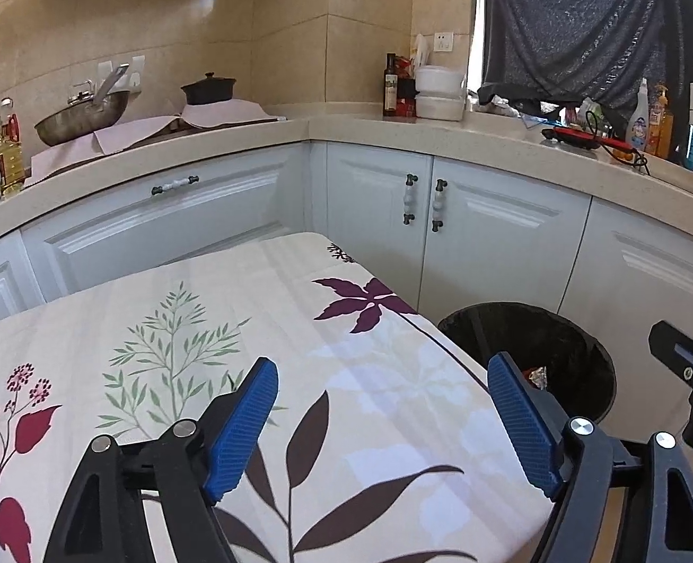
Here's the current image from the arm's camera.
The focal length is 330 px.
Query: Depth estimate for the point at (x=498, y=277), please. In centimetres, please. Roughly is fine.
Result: Depth: 64cm.
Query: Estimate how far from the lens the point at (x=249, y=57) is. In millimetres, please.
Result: It's roughly 1091mm from the lens.
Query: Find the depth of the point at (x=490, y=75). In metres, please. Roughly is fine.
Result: Roughly 0.96m from the viewpoint.
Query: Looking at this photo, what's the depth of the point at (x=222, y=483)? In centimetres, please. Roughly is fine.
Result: About 7cm.
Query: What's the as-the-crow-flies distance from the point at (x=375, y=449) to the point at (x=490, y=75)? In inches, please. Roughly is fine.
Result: About 50in, straight-line.
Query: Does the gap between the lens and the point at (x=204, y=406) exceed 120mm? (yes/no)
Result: yes
